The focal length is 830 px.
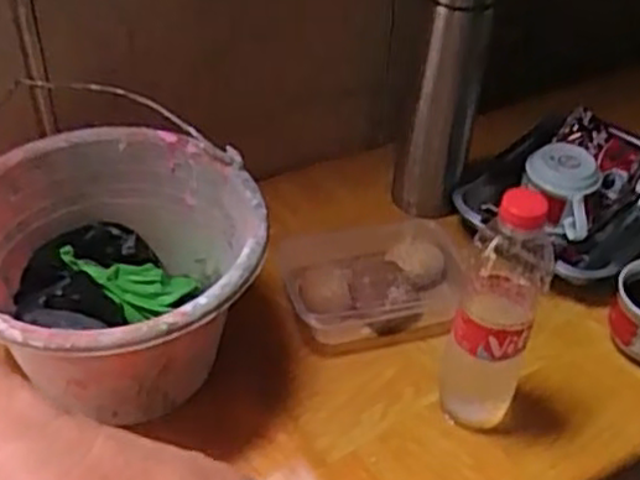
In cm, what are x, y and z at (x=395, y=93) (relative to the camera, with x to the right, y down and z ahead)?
(9.2, -17.9, 101.7)

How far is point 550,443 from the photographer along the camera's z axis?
2.316 feet

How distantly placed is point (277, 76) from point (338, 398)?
0.436 metres

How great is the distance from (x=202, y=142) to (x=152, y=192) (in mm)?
75

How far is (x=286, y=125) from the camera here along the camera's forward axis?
105.8 cm

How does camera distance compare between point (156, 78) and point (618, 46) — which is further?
point (618, 46)

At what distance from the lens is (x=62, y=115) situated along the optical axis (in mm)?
758

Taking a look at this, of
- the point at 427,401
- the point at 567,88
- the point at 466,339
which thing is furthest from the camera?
the point at 567,88

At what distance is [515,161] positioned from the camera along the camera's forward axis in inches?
37.39

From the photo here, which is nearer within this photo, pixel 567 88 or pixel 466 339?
pixel 466 339

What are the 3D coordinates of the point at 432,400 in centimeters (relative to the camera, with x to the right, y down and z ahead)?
(9.9, 14.0, 72.9)

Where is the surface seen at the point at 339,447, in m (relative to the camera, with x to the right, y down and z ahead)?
(0.016, 0.172, 0.692)

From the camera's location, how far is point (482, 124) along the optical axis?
1.140 m

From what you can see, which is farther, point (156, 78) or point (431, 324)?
point (156, 78)

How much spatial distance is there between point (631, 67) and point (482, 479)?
757mm

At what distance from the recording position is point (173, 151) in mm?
751

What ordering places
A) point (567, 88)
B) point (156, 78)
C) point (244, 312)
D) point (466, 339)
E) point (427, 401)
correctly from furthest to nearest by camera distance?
point (567, 88)
point (156, 78)
point (244, 312)
point (427, 401)
point (466, 339)

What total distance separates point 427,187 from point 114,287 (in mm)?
359

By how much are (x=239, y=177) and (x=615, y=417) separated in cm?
38.5

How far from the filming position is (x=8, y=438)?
0.285 meters

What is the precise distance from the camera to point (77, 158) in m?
0.758

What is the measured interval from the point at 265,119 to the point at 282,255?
0.860 ft

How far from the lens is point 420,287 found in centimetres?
81.5
